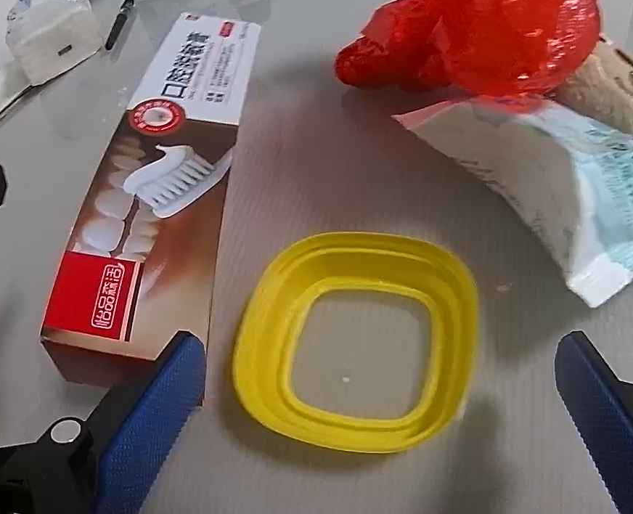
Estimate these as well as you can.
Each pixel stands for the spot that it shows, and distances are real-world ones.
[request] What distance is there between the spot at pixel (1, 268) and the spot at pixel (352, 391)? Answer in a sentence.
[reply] The straight-line distance between the spot at pixel (1, 268) and the spot at pixel (352, 391) is 22 cm.
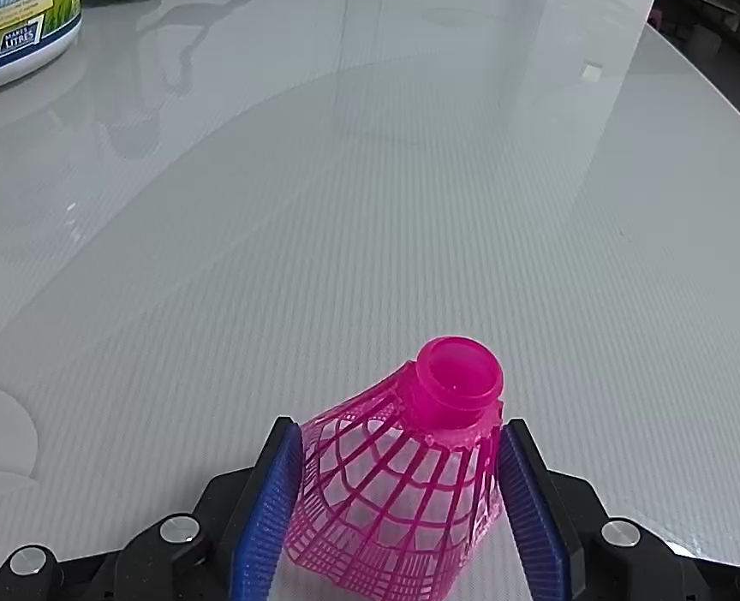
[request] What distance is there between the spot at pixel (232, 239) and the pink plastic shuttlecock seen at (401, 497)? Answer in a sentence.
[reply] The straight-line distance between the spot at pixel (232, 239) and the pink plastic shuttlecock seen at (401, 497) is 13 cm.
